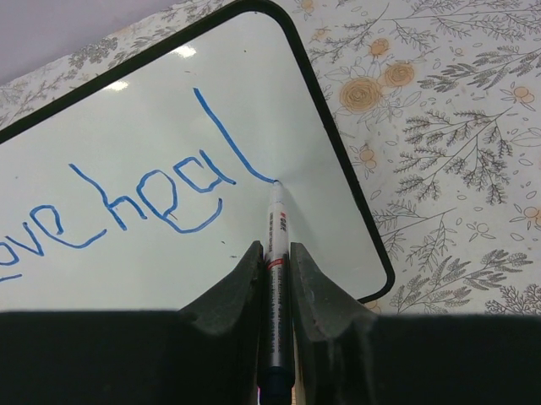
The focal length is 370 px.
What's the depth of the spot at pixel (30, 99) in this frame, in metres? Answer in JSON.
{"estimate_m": 0.52}
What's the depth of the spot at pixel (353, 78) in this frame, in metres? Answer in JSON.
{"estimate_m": 0.36}
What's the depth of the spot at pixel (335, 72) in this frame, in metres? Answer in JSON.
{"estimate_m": 0.37}
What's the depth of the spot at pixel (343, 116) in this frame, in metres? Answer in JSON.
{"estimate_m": 0.35}
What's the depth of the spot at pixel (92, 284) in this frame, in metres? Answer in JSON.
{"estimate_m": 0.25}
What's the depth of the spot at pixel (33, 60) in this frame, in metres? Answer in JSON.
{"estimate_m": 0.54}
